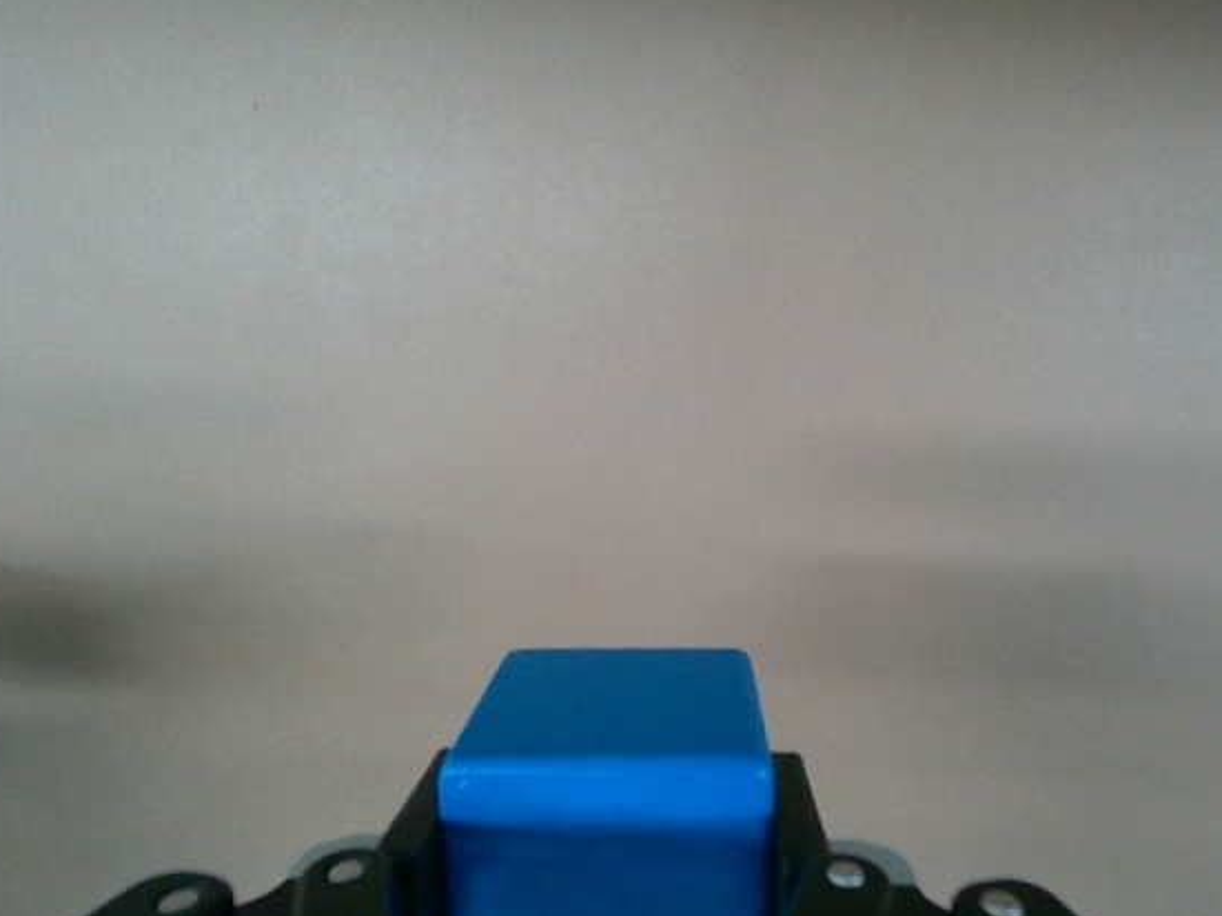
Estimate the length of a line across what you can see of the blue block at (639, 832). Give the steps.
True size ≈ 4.9 cm
Endpoints: (444, 832), (770, 832)
Size in pixels = 770 - 444 = 326 px
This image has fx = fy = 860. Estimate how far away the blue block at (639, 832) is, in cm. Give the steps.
Distance from the camera = focal length · true size / size in pixels = 860 · 4.9 / 326 = 12.9 cm
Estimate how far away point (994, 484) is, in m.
0.417
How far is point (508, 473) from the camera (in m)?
0.426
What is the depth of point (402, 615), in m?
0.443
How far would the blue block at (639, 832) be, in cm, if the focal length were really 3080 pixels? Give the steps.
Distance from the camera = focal length · true size / size in pixels = 3080 · 4.9 / 326 = 46.3 cm
